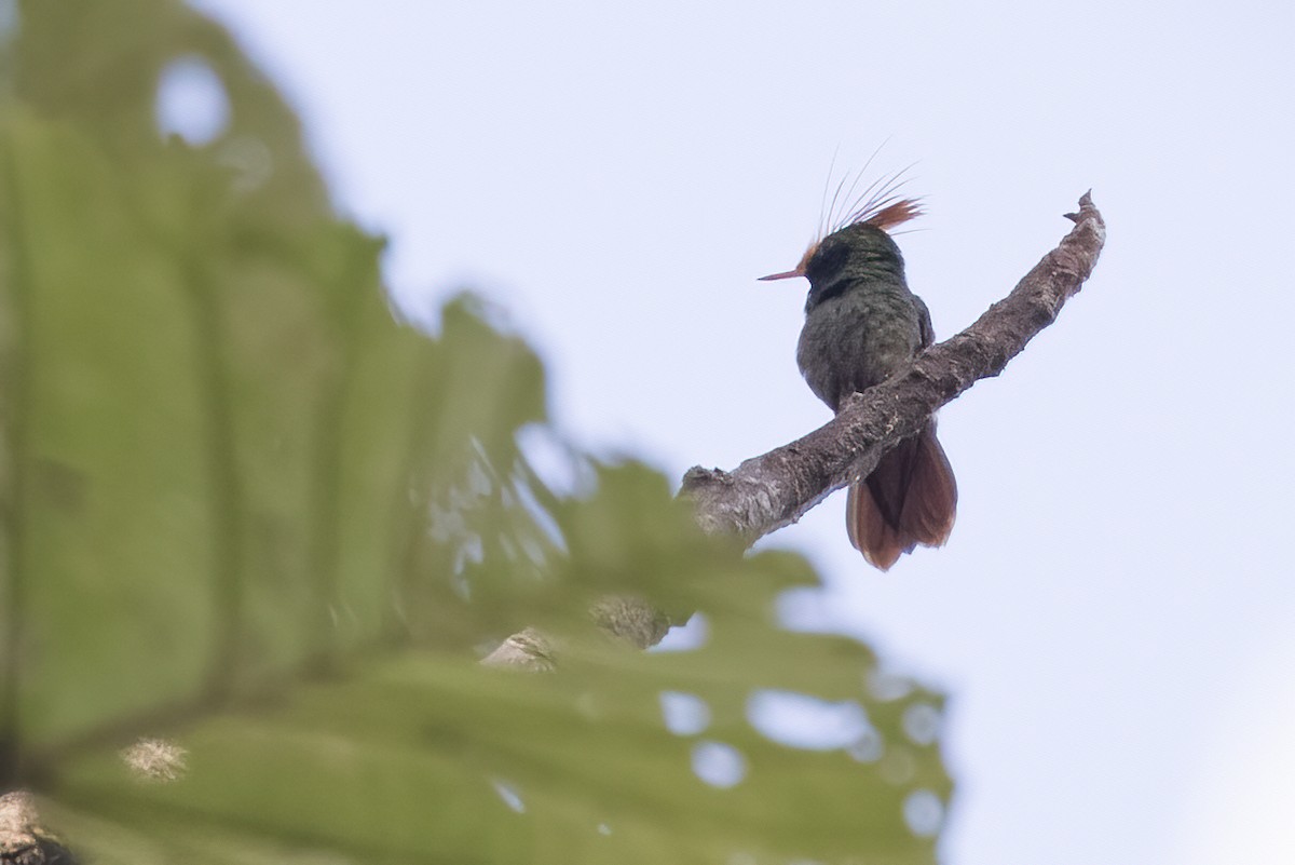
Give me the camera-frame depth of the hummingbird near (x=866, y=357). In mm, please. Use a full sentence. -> Relative to the camera, the hummingbird near (x=866, y=357) sits at a depth of 326 mm.
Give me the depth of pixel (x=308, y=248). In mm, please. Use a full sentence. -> Relative to the camera, pixel (x=308, y=248) sits at a depth of 142 mm.
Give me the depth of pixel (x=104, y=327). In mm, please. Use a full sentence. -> Relative to the camera, pixel (x=104, y=327) sits at a depth of 141 mm.
